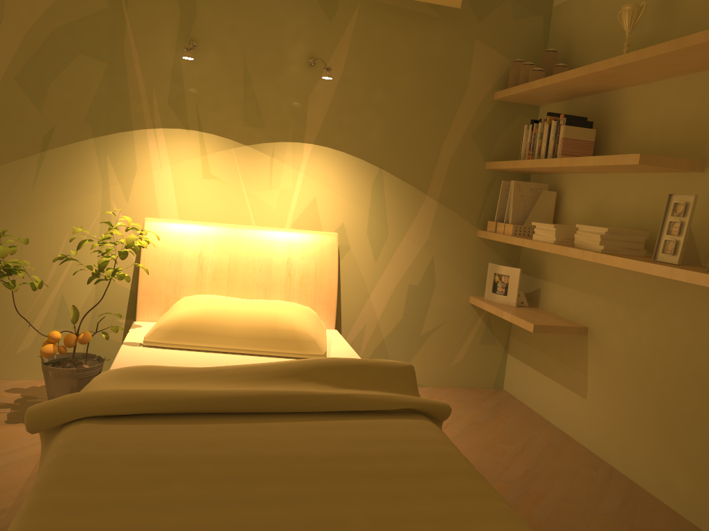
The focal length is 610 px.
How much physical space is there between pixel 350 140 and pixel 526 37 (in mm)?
1203

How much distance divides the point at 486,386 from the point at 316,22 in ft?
7.70

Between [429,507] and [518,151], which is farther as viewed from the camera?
[518,151]

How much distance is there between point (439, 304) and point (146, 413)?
2200mm

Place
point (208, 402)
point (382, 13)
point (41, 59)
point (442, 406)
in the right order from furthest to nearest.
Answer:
1. point (382, 13)
2. point (41, 59)
3. point (442, 406)
4. point (208, 402)

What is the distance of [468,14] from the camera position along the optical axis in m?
3.45

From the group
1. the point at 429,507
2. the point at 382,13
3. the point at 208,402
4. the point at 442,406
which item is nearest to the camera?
the point at 429,507

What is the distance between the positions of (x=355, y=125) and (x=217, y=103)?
0.75m

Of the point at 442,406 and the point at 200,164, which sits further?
the point at 200,164

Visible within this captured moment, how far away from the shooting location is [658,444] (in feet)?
8.34

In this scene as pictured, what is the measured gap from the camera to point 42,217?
309cm

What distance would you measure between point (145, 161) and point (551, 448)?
2.48m

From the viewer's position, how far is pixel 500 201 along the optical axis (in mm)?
3498

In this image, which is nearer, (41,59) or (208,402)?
(208,402)

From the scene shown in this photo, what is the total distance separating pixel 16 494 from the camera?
2.08 meters

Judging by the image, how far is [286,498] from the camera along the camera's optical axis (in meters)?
1.39

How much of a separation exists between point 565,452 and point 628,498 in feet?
1.43

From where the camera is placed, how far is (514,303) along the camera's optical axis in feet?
11.3

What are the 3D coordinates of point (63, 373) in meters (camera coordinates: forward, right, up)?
(2.65, -1.26, -0.46)

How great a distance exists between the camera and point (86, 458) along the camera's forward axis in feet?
4.87

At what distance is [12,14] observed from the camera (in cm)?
294

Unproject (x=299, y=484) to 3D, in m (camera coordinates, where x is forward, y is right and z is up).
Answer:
(1.47, -0.13, -0.52)

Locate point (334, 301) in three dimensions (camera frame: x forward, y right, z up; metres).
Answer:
(3.30, -0.11, -0.19)
